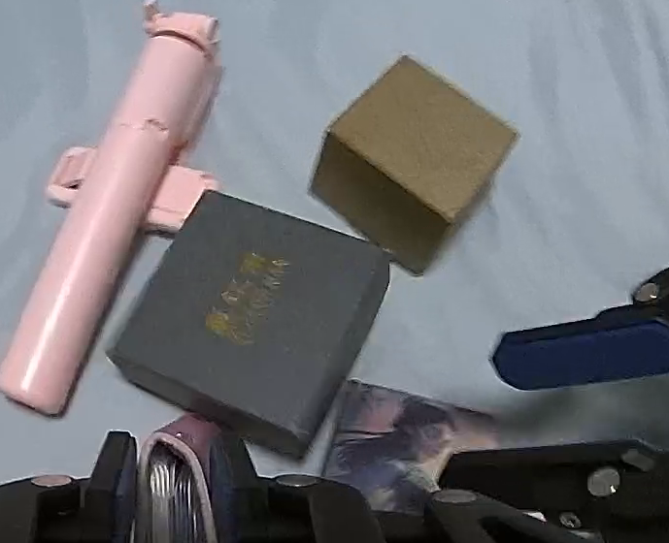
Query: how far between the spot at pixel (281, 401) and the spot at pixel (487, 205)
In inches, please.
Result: 5.8
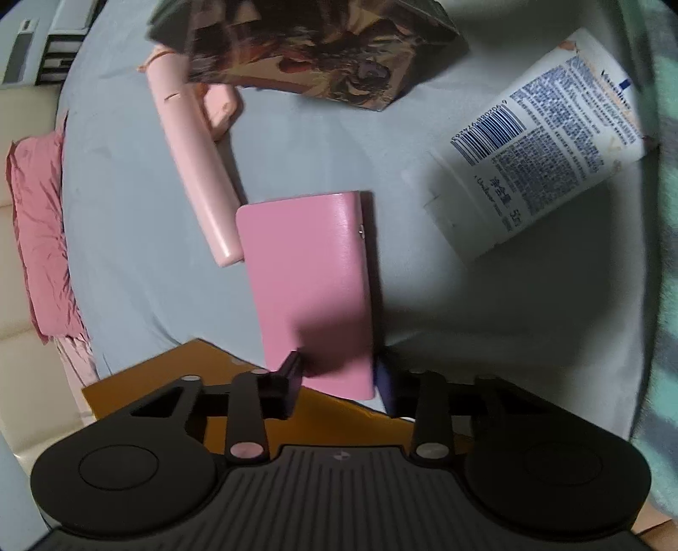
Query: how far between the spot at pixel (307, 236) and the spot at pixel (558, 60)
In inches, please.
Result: 5.6
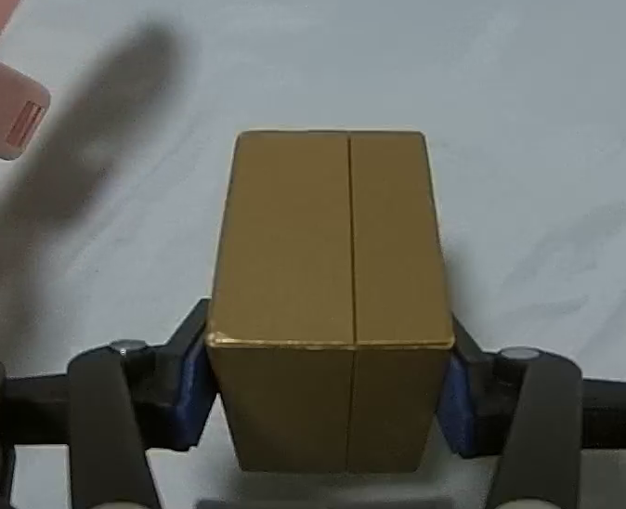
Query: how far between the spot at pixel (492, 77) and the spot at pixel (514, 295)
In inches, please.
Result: 3.4
